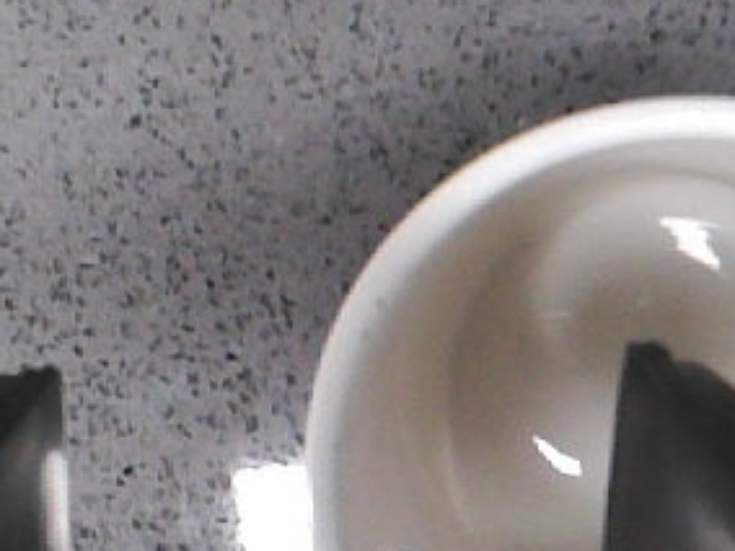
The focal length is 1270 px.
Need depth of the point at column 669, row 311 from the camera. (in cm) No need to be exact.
Roughly 23 cm.
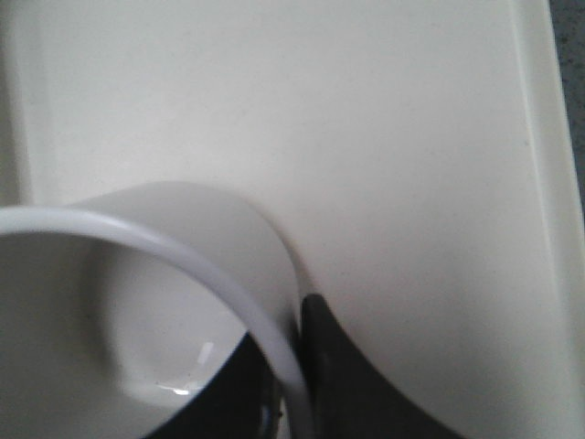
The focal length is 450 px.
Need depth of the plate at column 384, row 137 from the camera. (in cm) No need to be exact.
Roughly 19 cm.
